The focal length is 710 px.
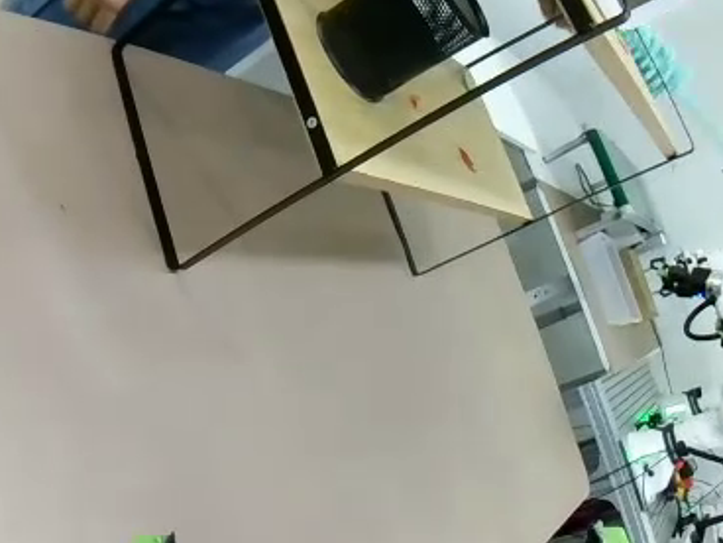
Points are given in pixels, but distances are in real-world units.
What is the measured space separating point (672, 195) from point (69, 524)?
3.68 m

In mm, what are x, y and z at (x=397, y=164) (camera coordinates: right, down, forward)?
(27, -79, 517)

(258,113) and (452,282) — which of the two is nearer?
(258,113)

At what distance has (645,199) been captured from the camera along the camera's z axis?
3563 millimetres

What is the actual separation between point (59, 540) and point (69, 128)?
31.0cm

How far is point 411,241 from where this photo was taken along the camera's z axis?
958mm

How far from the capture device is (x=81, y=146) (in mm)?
517

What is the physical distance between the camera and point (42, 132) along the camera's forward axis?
48.7 cm

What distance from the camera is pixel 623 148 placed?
357.4cm

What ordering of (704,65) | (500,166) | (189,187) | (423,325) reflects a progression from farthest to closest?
1. (704,65)
2. (423,325)
3. (500,166)
4. (189,187)

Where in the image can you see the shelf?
[395,115]

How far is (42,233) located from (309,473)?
0.29m

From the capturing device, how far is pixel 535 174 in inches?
107.27

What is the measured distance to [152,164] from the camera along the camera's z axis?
571 millimetres

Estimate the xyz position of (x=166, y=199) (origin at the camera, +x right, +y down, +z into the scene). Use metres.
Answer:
(-0.161, -0.062, 0.570)

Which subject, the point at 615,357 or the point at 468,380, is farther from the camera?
the point at 615,357

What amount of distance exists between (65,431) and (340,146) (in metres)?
0.25

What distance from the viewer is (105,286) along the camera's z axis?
0.48m
